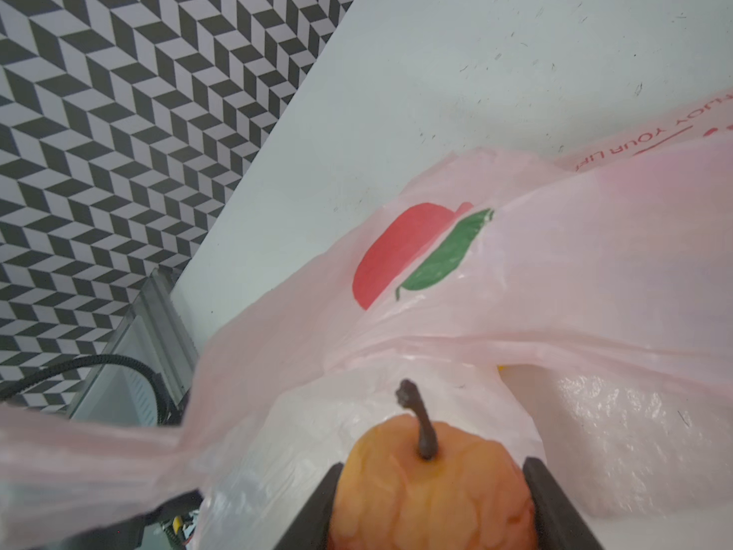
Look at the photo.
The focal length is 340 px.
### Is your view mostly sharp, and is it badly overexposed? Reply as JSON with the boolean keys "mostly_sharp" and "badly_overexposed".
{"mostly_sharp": true, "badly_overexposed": false}

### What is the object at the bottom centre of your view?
It is a yellow-orange fruit with a short, dark brown stem.

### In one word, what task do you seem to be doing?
Bagging

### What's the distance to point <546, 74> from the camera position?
27.2 cm

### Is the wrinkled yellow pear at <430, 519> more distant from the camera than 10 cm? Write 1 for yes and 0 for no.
0

